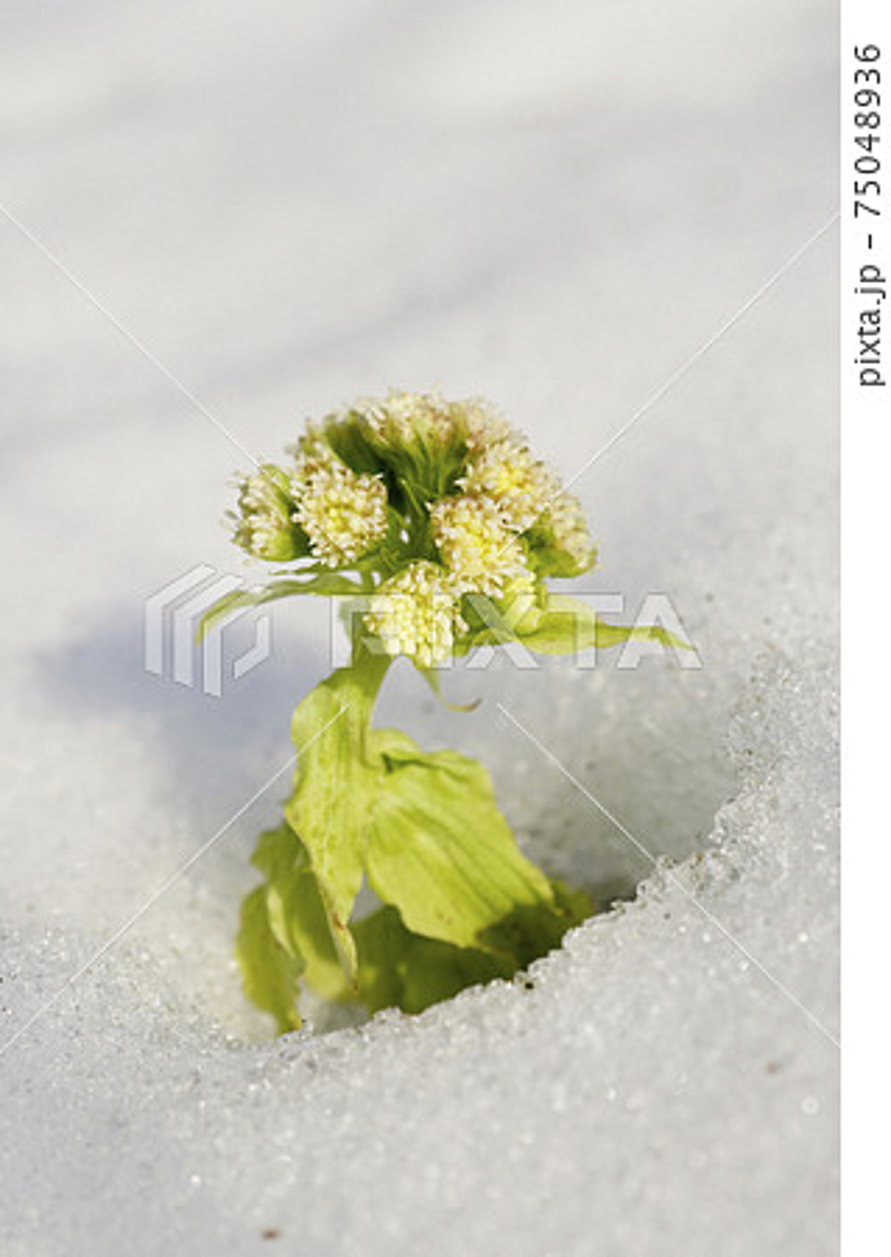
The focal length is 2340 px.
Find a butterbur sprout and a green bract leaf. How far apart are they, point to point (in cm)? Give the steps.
Butterbur sprout: at (361, 780), depth ≈ 46.8 cm
Green bract leaf: at (336, 786), depth ≈ 46.7 cm
Difference across the image ≈ 0.5 cm
Depth difference = 46.8 − 46.7 = 0.1 cm
Total distance = √(difference across the image² + depth difference²) = √(0.5² + 0.1²) = 0.5 cm
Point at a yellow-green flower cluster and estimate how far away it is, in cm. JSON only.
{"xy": [417, 515], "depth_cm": 46.4}
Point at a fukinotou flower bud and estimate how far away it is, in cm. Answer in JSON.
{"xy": [339, 509], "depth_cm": 45.3}
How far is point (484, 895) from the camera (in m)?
0.496
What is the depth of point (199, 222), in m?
0.680
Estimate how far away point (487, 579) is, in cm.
45.1
